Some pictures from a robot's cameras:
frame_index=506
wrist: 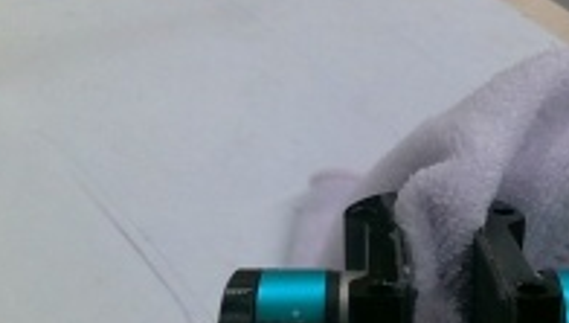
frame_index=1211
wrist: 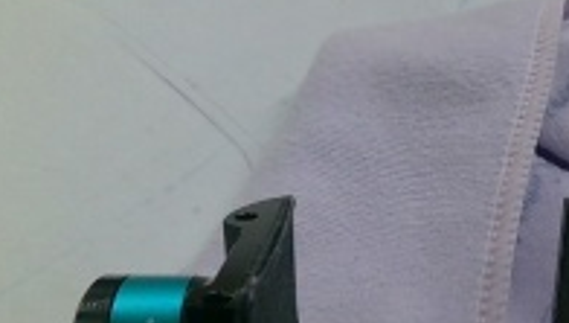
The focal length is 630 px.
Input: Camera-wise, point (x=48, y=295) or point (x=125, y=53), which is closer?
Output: point (x=48, y=295)
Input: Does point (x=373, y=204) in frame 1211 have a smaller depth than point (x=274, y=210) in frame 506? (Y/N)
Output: Y.
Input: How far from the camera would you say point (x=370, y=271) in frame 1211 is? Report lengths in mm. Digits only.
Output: 129
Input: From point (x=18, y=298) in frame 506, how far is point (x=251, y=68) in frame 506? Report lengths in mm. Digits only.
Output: 157
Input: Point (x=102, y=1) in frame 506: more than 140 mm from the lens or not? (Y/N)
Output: Y.
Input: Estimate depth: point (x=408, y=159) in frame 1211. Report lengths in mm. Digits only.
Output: 150
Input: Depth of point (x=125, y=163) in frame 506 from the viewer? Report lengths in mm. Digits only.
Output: 246
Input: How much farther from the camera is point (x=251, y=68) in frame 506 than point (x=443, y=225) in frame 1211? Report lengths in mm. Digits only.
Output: 180
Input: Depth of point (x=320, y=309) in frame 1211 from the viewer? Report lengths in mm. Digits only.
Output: 127
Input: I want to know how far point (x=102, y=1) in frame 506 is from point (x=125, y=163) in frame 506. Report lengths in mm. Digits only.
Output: 119
